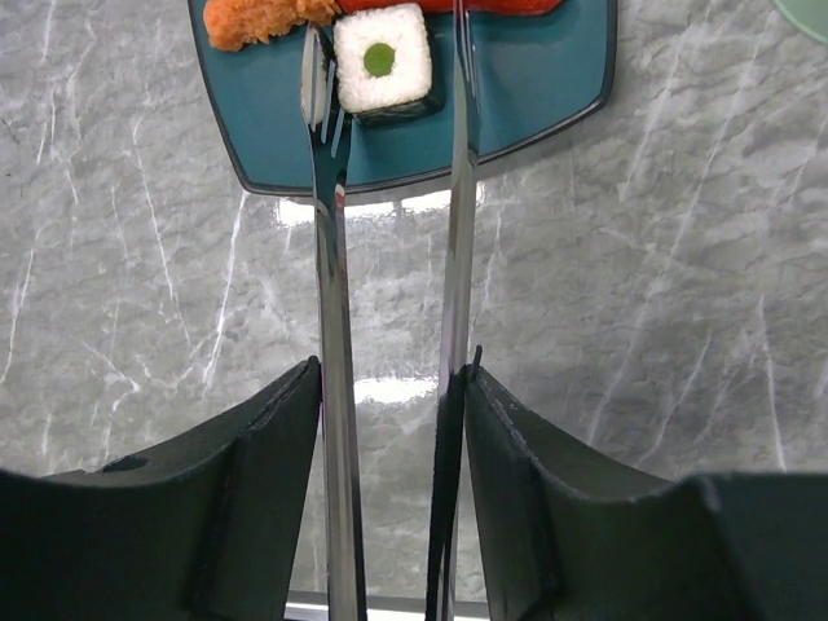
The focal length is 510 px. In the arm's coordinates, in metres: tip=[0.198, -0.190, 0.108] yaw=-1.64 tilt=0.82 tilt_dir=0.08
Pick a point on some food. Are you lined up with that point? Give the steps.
Food: pixel (381, 44)
Going straight down, the gripper lands at: (435, 334)
Gap right in the picture ≈ -0.019 m
Gap up in the picture ≈ 0.124 m
Picture right, in the arm's axes = (cos(yaw), sin(yaw)) = (cos(-1.64), sin(-1.64)) = (-0.069, -0.998)
Picture up, in the arm's axes = (-sin(yaw), cos(yaw)) = (0.998, -0.069)
Move = gap right · picture right + gap up · picture up = -0.019 · (-0.069, -0.998) + 0.124 · (0.998, -0.069) = (0.125, 0.010) m
Goal = tip + move = (0.198, -0.190) + (0.125, 0.010) = (0.323, -0.180) m
Length of the move = √(0.125² + 0.010²) = 0.125 m
Lined up (within 0.02 m)? 0.125 ≥ 0.02, so no
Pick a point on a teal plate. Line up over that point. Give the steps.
Teal plate: pixel (547, 65)
Going straight down, the gripper lands at: (435, 334)
Gap right in the picture ≈ 0.049 m
Gap up in the picture ≈ 0.117 m
Picture right, in the arm's axes = (cos(yaw), sin(yaw)) = (cos(-1.64), sin(-1.64)) = (-0.069, -0.998)
Picture up, in the arm's axes = (-sin(yaw), cos(yaw)) = (0.998, -0.069)
Move = gap right · picture right + gap up · picture up = 0.049 · (-0.069, -0.998) + 0.117 · (0.998, -0.069) = (0.113, -0.057) m
Goal = tip + move = (0.198, -0.190) + (0.113, -0.057) = (0.311, -0.247) m
Length of the move = √(0.113² + (-0.057)²) = 0.127 m
Lined up before the move (within 0.02 m)? 0.127 ≥ 0.02, so no
